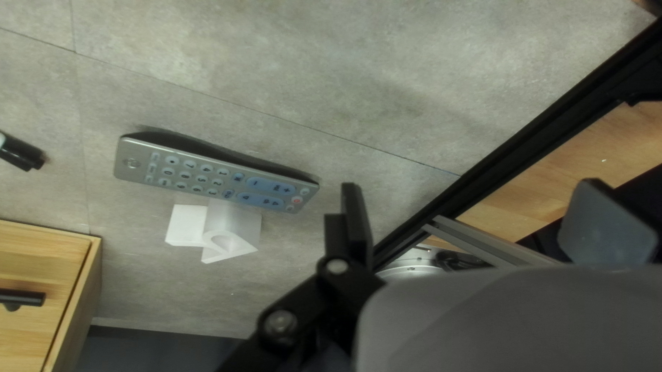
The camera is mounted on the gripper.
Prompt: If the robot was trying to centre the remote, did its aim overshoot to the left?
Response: no

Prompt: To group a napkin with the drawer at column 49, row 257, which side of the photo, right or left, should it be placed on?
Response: left

